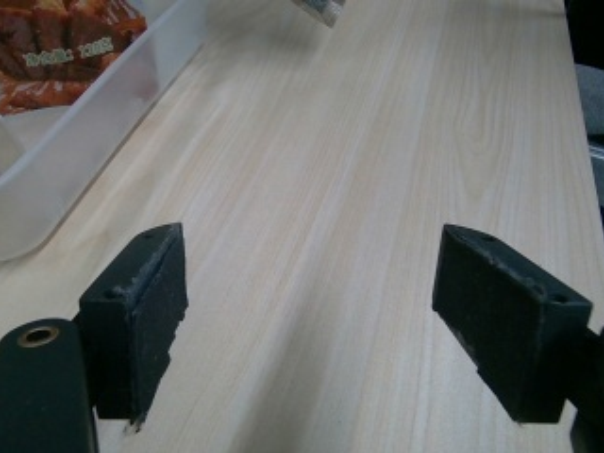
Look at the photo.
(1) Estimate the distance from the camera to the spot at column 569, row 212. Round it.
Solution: About 24 cm
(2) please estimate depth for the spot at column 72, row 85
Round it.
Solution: About 22 cm
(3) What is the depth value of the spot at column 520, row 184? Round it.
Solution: About 25 cm
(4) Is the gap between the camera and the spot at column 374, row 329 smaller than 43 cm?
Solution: Yes
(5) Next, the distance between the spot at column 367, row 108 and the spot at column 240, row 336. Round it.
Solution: About 17 cm
